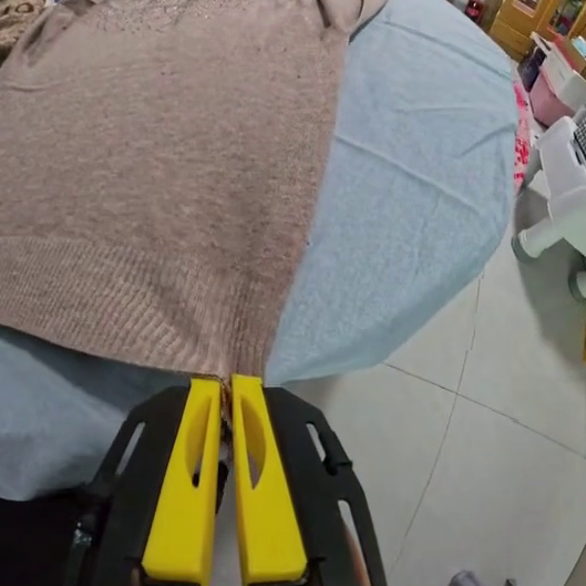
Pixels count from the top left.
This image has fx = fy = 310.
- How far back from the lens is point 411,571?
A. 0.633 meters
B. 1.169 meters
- A
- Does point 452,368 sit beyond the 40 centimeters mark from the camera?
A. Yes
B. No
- A
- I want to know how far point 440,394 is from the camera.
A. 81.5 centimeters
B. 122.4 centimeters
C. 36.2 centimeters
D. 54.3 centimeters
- A
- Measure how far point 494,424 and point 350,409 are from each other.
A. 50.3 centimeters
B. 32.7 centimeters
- A
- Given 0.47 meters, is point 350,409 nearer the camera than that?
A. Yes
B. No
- B
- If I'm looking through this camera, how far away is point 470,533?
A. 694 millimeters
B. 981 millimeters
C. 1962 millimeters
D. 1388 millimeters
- A
